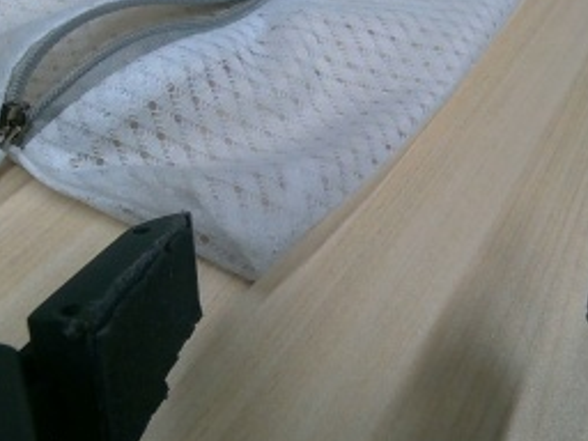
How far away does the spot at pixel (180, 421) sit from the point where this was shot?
Approx. 108 millimetres.
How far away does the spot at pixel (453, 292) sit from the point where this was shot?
Approx. 121 millimetres.
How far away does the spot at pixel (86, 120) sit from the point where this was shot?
Approx. 140 millimetres.
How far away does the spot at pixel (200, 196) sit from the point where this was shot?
Approx. 132 millimetres.
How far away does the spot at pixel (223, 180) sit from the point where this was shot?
Approx. 134 millimetres.
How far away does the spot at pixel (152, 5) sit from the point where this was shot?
Approx. 160 millimetres.
